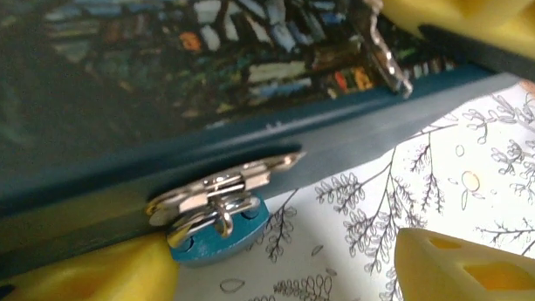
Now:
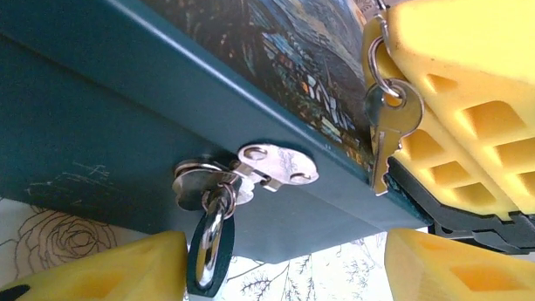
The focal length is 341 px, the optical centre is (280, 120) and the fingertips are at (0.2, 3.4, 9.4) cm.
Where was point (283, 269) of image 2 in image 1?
[383, 167]
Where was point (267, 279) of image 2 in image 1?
[357, 182]
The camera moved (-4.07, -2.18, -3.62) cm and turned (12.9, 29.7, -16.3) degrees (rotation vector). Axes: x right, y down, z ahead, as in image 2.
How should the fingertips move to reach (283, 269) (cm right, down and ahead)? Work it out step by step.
In image 1: (383, 167)
Lens distortion: small
Corrected for the turn = (383, 167) rotated by (-12.9, -29.7, 16.3) degrees = (174, 252)
Parallax in x = 174 - 283 = -109 px
Pixels from centre = 174 - 280 = -106 px
Depth = (focal length * move right - pixels from centre * move ahead) / parallax = (341 * (-4.07) - (-106) * (-3.62)) / (-109) = (-1387.87 - 383.72) / (-109) = -1771.59 / (-109) = 16.3 cm
Right of the camera = (x - centre x) * depth / focal length = (283 - 280) * 16.3 / 341 = 0.1 cm
Down from the camera = (y - centre y) * depth / focal length = (269 - 120) * 16.3 / 341 = 7.1 cm
From the fingertips = (right, down, depth) - fingertips = (0.1, 7.1, 16.3) - (0.2, 3.4, 9.4) = (-0.1, 3.7, 6.9) cm
If I closed now, would that point be between the fingertips? no
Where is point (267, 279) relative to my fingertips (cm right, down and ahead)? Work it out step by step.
In image 1: (357, 182)
Lens distortion: small
Corrected for the turn = (357, 182) rotated by (-12.9, -29.7, 16.3) degrees = (141, 265)
Parallax in x = 141 - 267 = -126 px
Pixels from centre = 141 - 280 = -139 px
Depth = (focal length * move right - pixels from centre * move ahead) / parallax = (341 * (-4.07) - (-139) * (-3.62)) / (-126) = (-1387.87 - 503.18) / (-126) = -1891.05 / (-126) = 15.0 cm
Right of the camera = (x - centre x) * depth / focal length = (267 - 280) * 15.0 / 341 = -0.6 cm
Down from the camera = (y - centre y) * depth / focal length = (279 - 120) * 15.0 / 341 = 7.0 cm
From the fingertips = (right, down, depth) - fingertips = (-0.6, 7.0, 15.0) - (0.2, 3.4, 9.4) = (-0.8, 3.6, 5.6) cm
If I closed now, would that point be between the fingertips? no
